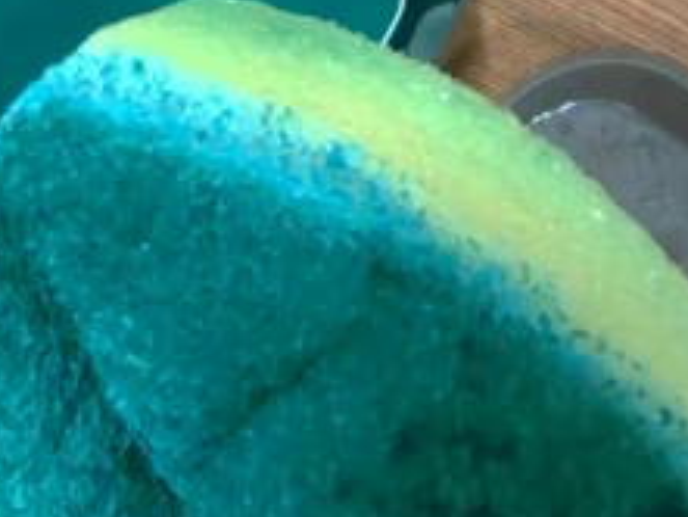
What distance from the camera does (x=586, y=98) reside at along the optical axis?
1.092 ft

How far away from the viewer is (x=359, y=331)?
6.3 centimetres

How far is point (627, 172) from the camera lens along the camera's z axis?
0.338 meters

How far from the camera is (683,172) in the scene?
0.342 m

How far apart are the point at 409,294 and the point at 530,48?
0.934ft

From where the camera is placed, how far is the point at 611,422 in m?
0.062

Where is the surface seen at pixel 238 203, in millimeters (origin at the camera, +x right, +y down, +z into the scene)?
(-7, -3, 62)

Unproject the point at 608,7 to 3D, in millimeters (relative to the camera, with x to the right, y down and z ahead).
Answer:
(82, -78, 336)

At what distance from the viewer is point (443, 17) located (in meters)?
0.291

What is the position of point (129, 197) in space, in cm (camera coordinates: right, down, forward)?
(-1.4, -0.4, 6.4)

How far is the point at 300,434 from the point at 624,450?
0.067ft

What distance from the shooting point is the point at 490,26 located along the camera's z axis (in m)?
0.330

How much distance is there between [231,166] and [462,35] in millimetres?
277

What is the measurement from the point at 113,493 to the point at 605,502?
0.036 m

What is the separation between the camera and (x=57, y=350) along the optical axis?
7.1cm

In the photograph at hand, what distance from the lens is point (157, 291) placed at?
65 millimetres
